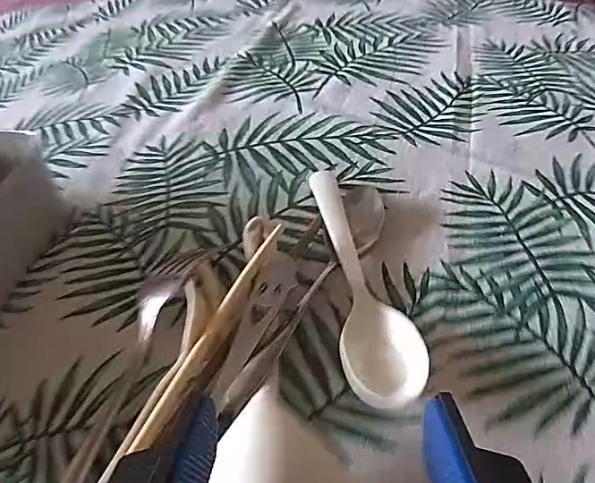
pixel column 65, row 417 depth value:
219 millimeters
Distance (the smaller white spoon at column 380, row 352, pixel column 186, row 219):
141 millimeters
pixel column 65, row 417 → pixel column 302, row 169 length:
194 millimeters
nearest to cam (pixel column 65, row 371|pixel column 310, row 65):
pixel column 65, row 371
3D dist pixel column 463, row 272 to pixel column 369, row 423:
92 millimeters
